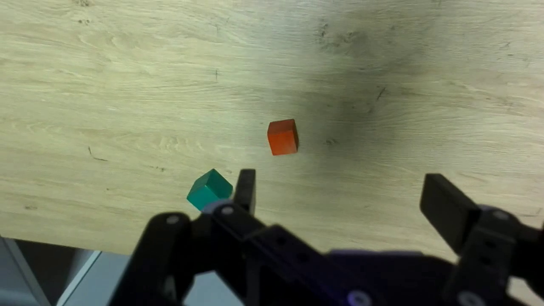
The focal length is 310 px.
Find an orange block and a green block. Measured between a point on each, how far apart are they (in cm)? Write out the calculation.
Orange block: at (283, 138), depth ≈ 47.2 cm
Green block: at (209, 188), depth ≈ 53.2 cm
Gap across the image ≈ 14.8 cm
Depth gap = 53.2 - 47.2 = 6.0 cm
Straight-line distance = √(gap across the image² + depth gap²) = √(14.8² + 6.0²) = 16.0 cm
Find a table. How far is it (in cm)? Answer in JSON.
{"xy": [148, 85], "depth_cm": 48.2}
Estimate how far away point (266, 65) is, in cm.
44.6
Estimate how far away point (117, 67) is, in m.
0.472
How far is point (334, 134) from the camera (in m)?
0.495
